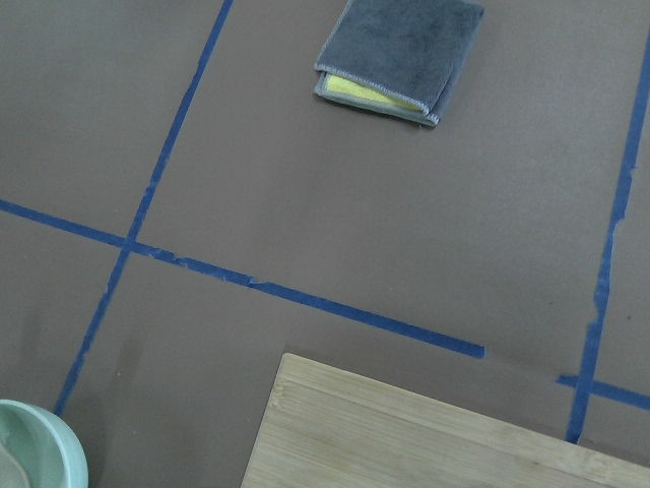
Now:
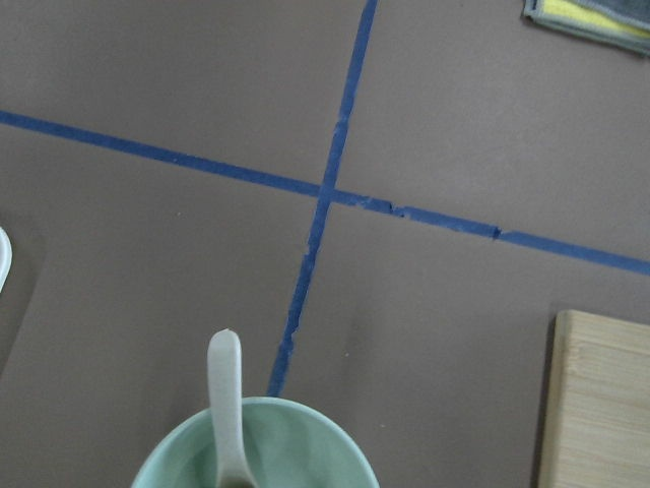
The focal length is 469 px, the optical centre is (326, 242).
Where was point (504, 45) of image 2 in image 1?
[293, 119]
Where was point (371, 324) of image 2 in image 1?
[140, 352]
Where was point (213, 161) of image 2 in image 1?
[55, 217]
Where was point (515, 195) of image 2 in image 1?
[274, 251]
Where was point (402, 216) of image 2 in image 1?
[181, 265]
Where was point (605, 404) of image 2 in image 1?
[296, 436]
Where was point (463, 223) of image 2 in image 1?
[227, 273]
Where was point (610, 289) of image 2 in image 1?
[338, 337]
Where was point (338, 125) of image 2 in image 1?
[147, 190]
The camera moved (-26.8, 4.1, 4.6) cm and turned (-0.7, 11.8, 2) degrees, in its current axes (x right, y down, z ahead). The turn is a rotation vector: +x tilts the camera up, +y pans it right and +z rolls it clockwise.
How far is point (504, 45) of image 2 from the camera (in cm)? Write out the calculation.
In image 1: (293, 119)
Lens distortion: small
Without the rotation = (293, 119) rotated by (0.7, -11.8, -2) degrees = (188, 111)
Parallax in x = 188 - 504 = -316 px
Pixels from centre = 188 - 326 = -138 px
Depth = (focal length * move right - pixels from centre * move ahead) / parallax = (469 * (-26.8) - (-138) * 4.6) / (-316) = (-12569.2 - (-634.8)) / (-316) = -11934.4 / (-316) = 37.8 cm
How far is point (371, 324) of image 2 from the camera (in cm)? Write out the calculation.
In image 1: (140, 352)
Lens distortion: small
Without the rotation = (140, 352) rotated by (0.7, -11.8, -2) degrees = (22, 367)
Parallax in x = 22 - 371 = -349 px
Pixels from centre = 22 - 326 = -304 px
Depth = (focal length * move right - pixels from centre * move ahead) / parallax = (469 * (-26.8) - (-304) * 4.6) / (-349) = (-12569.2 - (-1398.4)) / (-349) = -11170.8 / (-349) = 32.0 cm
